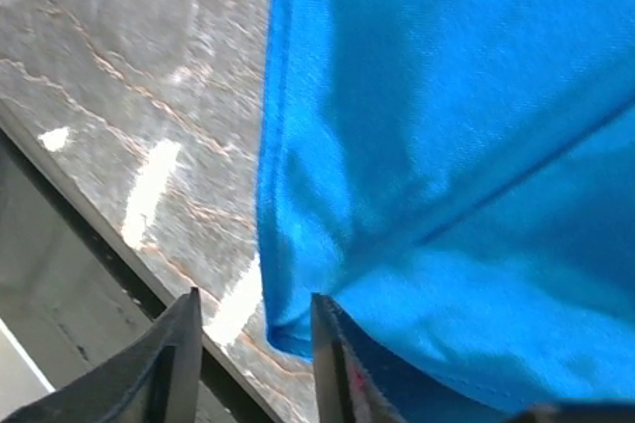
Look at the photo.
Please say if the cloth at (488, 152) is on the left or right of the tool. Right
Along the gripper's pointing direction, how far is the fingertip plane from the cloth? 24mm
